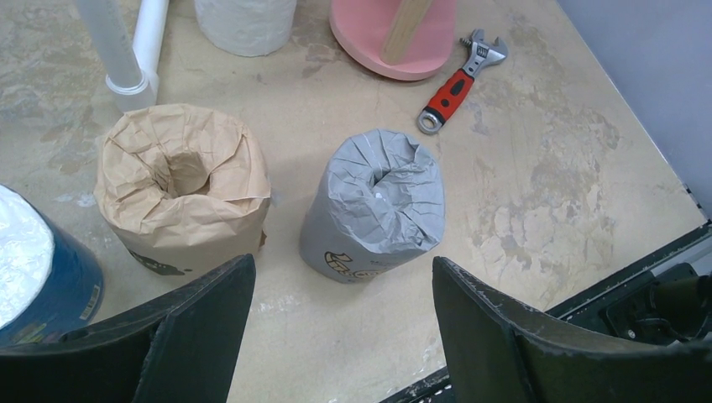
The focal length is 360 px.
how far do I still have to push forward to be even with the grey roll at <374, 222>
Around 0.083 m to go.
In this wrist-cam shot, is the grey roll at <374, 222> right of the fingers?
yes
